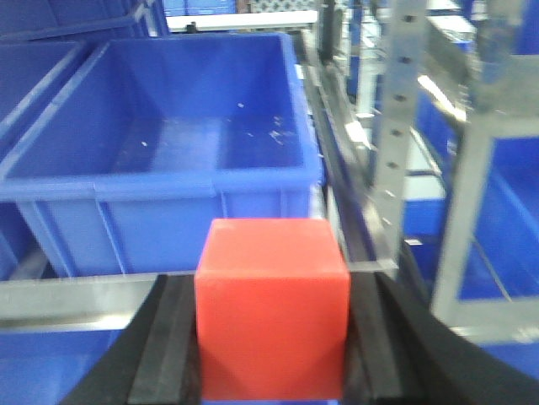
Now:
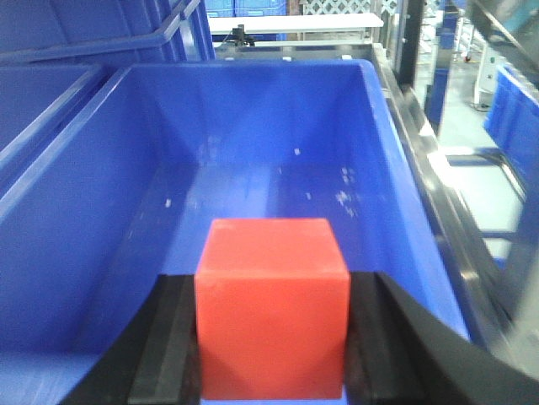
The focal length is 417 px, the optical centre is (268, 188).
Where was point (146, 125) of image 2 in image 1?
[123, 87]
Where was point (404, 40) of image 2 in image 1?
[323, 25]
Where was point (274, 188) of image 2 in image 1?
[223, 131]
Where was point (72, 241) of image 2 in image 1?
[82, 155]
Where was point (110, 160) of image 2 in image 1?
[101, 107]
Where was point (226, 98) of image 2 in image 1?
[184, 64]
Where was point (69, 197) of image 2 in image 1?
[78, 124]
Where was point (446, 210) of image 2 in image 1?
[345, 138]
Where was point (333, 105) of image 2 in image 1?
[264, 67]
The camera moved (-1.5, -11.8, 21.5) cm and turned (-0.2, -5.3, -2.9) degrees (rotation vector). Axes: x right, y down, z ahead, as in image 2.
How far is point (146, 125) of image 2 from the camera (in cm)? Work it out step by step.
Match in image 1: (123, 87)
Lens distortion: small
Corrected for the turn = (123, 87) rotated by (0.2, 5.3, 2.9) degrees = (170, 82)
Disparity in y = 82 − 125 = -43 px
Pixels from centre = 82 − 188 = -106 px
Depth = (focal length × move down − pixels from centre × move ahead) / disparity = (417 × (-11.8) − (-106) × 21.5) / (-43) = (-4920.6 − (-2279)) / (-43) = -2641.6 / (-43) = 61.4 cm
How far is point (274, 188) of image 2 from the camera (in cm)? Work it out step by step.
Match in image 1: (223, 131)
Lens distortion: small
Corrected for the turn = (223, 131) rotated by (0.2, 5.3, 2.9) degrees = (265, 129)
Disparity in y = 129 − 188 = -59 px
Pixels from centre = 129 − 188 = -59 px
Depth = (focal length × move down − pixels from centre × move ahead) / disparity = (417 × (-11.8) − (-59) × 21.5) / (-59) = (-4920.6 − (-1268.5)) / (-59) = -3652.1 / (-59) = 61.9 cm
